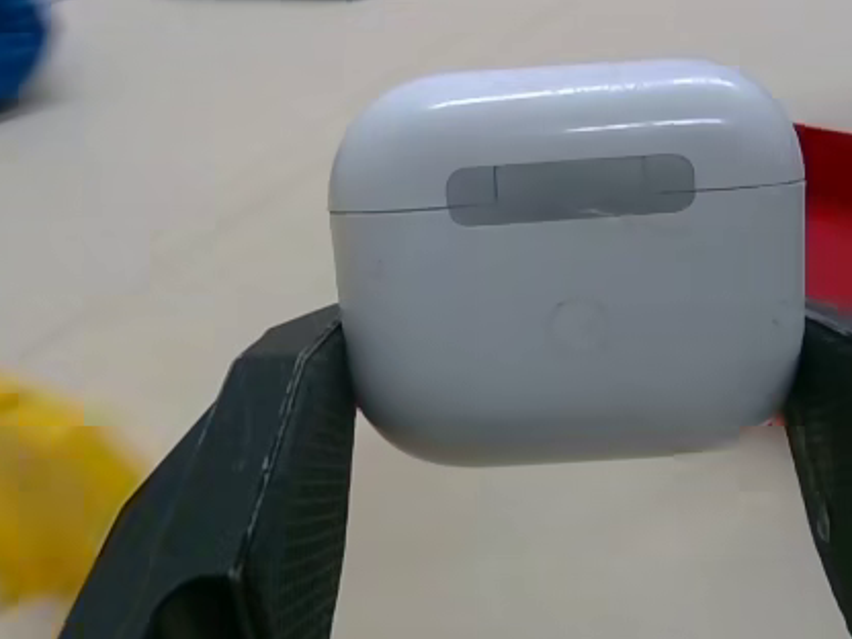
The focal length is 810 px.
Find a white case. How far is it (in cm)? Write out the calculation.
Pixel: (570, 242)
Edges: (336, 276), (802, 250)
Apparent span = √((802 − 336)² + (276 − 250)²) = 467 px
Actual span ≈ 5.0 cm
Depth = focal length × actual span / apparent span = 810 × 5.0 / 467 = 8.7 cm
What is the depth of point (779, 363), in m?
0.087
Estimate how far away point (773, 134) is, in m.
0.084
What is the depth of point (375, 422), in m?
0.093
